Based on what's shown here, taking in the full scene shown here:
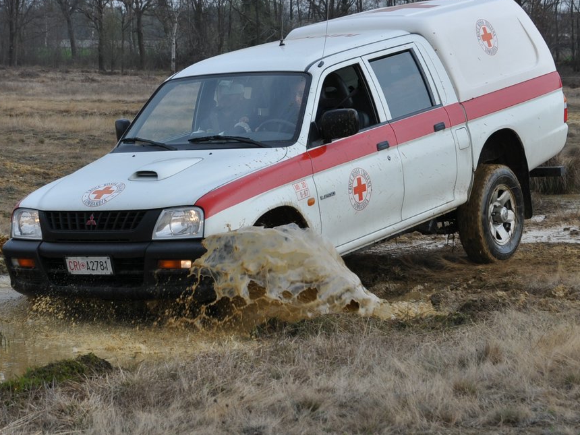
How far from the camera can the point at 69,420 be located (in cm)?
464

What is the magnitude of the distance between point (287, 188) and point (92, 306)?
1.74 metres

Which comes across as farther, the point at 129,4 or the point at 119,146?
the point at 129,4

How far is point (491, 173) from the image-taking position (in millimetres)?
8901

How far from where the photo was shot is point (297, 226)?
6.91m

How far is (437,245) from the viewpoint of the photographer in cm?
1037

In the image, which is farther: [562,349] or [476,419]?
[562,349]

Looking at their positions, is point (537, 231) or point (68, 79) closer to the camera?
point (537, 231)

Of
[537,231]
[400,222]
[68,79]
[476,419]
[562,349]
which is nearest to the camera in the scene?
[476,419]

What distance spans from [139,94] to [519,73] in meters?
32.8

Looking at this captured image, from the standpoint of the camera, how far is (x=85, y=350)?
6.45 meters

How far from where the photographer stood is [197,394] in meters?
4.96

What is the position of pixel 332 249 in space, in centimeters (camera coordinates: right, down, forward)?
(29, 21, 697)

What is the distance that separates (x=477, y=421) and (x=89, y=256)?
3149 mm

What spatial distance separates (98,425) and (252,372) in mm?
1088

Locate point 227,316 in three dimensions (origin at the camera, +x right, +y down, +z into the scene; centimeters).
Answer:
(-41, 65, 672)

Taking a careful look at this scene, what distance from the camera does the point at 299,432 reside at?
172 inches

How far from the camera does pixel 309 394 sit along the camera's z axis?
4.87m

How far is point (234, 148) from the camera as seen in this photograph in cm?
727

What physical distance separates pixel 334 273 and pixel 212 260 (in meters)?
0.87

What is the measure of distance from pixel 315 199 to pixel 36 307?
2.24m

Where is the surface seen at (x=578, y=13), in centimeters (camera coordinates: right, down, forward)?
(1902, -1344, 7010)

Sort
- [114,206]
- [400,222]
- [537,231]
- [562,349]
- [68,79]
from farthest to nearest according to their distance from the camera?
1. [68,79]
2. [537,231]
3. [400,222]
4. [114,206]
5. [562,349]
